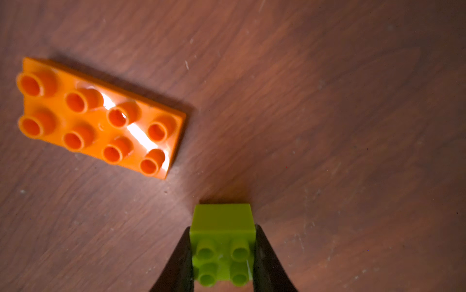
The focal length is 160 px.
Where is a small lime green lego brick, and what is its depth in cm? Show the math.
Location: (222, 231)
Edges: (191, 245), (254, 245)
Size in the image = 254 - 191 = 63 px
Real size ~ 3.1 cm
Distance = focal length * real size / size in the image = 160 * 3.1 / 63 = 7.9 cm
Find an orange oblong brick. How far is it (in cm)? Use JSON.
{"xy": [83, 114], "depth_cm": 7.4}
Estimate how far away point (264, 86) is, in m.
0.08
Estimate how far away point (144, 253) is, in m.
0.11
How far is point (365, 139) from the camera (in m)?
0.09
